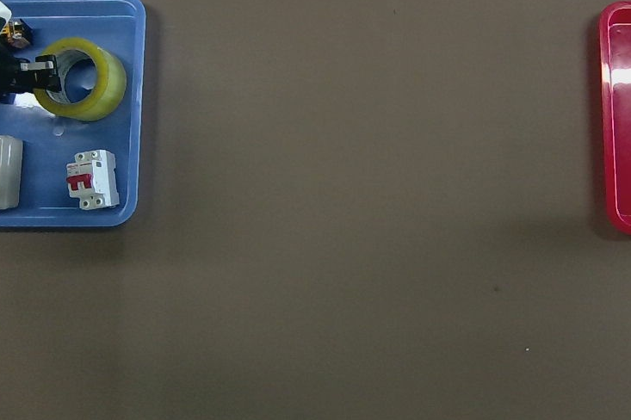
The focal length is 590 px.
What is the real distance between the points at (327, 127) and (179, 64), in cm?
24.1
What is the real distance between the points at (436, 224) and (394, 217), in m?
0.060
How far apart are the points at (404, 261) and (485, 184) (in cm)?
15.9
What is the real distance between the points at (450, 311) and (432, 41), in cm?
39.1
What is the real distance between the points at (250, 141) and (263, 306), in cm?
23.6
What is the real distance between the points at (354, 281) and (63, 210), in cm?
42.6
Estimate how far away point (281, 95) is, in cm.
86.7
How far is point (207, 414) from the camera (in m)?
0.816
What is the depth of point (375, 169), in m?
0.850
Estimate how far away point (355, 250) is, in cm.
84.2
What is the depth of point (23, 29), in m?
0.856
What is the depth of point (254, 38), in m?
0.877
